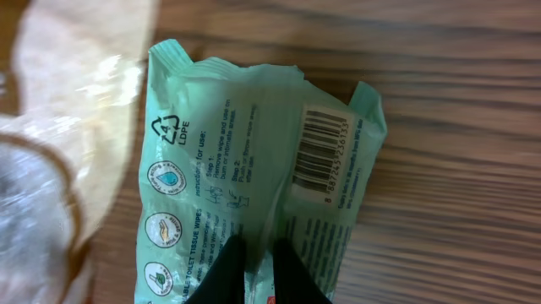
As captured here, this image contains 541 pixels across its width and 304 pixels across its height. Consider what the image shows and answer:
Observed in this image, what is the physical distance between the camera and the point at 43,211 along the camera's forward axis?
118mm

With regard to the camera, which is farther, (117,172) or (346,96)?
(117,172)

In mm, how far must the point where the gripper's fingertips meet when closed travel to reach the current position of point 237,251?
18

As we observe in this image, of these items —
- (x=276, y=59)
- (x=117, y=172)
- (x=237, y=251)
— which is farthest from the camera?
(x=117, y=172)

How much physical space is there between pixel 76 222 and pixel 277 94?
108 millimetres

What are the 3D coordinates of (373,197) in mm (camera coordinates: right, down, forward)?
(40, 18, 104)

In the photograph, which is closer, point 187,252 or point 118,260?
point 187,252

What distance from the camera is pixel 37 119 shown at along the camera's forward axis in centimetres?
11.2

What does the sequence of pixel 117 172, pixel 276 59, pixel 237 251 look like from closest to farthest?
pixel 237 251
pixel 276 59
pixel 117 172

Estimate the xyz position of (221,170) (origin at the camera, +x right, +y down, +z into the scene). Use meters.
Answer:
(-0.015, 0.006, 0.091)

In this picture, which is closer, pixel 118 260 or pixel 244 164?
pixel 244 164

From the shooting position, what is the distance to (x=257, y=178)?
0.297 ft

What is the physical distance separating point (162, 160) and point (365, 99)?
73mm

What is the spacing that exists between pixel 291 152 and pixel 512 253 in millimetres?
88

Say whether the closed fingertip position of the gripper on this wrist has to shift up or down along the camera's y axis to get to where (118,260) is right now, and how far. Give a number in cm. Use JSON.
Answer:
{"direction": "down", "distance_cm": 2.1}

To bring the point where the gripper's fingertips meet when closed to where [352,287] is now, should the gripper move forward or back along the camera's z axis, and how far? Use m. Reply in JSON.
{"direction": "forward", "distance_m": 0.018}

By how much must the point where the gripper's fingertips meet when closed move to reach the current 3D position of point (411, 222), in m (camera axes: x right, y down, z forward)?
(0.054, -0.008, 0.008)

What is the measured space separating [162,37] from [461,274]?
0.147 meters

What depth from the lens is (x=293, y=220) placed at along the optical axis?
0.092m

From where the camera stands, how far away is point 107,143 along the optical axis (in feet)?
0.385

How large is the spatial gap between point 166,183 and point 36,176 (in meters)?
0.068

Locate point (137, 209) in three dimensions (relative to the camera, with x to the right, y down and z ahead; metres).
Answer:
(-0.062, 0.028, 0.128)

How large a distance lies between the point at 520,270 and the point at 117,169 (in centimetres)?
16.4

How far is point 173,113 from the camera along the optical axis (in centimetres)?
9.1

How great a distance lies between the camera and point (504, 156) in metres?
0.091

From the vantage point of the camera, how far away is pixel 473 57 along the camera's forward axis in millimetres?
87

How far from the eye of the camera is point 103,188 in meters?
0.123
